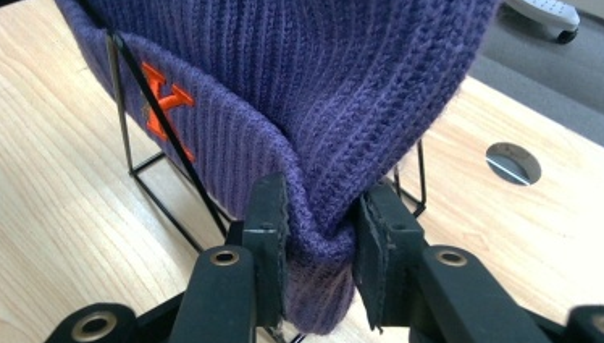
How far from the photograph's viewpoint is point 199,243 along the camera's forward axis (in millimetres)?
259

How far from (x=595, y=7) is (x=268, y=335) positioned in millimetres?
1272

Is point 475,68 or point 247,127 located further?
point 475,68

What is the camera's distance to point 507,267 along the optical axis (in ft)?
0.878

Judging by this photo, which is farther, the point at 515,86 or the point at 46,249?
the point at 515,86

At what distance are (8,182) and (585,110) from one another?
5.111ft

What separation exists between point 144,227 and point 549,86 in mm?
1485

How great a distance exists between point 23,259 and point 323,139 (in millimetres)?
268

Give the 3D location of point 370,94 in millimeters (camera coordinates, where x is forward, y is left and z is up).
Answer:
(75, -14, 16)

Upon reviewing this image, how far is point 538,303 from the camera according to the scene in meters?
0.254

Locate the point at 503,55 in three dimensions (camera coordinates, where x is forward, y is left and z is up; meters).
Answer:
(1.388, -0.775, 0.446)

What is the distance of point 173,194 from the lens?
28.2 centimetres

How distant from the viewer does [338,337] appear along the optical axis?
22.9 centimetres

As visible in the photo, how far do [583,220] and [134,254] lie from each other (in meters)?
0.360

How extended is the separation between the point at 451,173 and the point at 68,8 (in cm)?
29.8

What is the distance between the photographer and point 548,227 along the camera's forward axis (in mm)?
292

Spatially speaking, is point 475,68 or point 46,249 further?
point 475,68

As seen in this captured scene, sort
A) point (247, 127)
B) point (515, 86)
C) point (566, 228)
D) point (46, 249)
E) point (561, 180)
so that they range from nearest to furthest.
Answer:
point (247, 127)
point (46, 249)
point (566, 228)
point (561, 180)
point (515, 86)

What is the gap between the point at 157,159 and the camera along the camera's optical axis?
0.986ft

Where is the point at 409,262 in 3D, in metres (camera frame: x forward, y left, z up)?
(0.070, -0.021, -0.018)

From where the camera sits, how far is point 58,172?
11.23 inches

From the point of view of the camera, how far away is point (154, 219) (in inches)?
10.54

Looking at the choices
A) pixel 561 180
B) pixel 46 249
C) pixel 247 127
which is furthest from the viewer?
pixel 561 180
